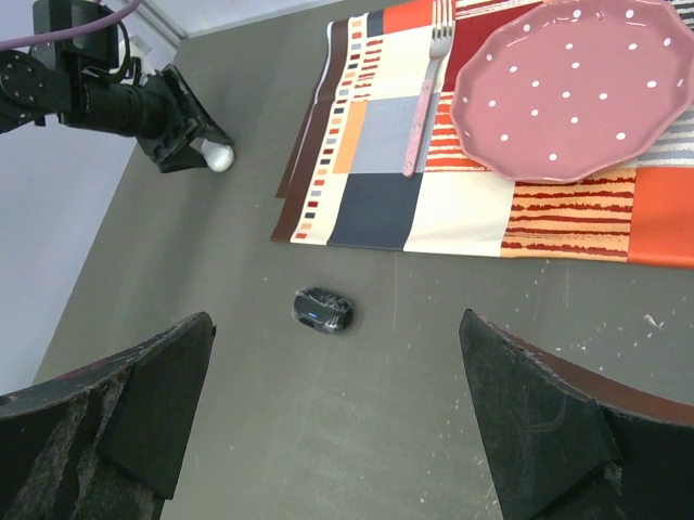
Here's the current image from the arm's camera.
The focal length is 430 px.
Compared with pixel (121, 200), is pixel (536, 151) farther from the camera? no
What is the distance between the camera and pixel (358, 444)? about 37.7 cm
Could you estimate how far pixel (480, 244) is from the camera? about 37.4 cm
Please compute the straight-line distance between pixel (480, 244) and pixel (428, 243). about 5.1 cm
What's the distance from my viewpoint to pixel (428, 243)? about 40.5 cm
